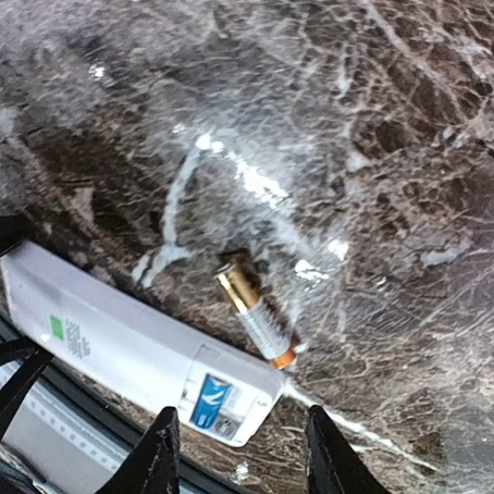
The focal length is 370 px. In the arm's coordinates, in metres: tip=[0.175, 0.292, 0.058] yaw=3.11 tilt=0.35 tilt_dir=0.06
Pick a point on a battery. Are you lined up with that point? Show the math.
Battery: pixel (261, 324)
Going straight down, the gripper lands at: (275, 344)
Gap right in the picture ≈ -0.004 m
Gap up in the picture ≈ 0.008 m
Picture right, in the arm's axes = (cos(yaw), sin(yaw)) = (cos(3.11), sin(3.11)) = (-1.000, 0.032)
Picture up, in the arm's axes = (-sin(yaw), cos(yaw)) = (-0.032, -1.000)
Move = gap right * picture right + gap up * picture up = -0.004 * (-1.000, 0.032) + 0.008 * (-0.032, -1.000) = (0.004, -0.008) m
Goal = tip + move = (0.175, 0.292) + (0.004, -0.008) = (0.179, 0.284) m
Distance to move = sqrt(0.004^2 + (-0.008)^2) = 0.009 m
Lined up (within 0.02 m)? 0.009 < 0.02, so yes
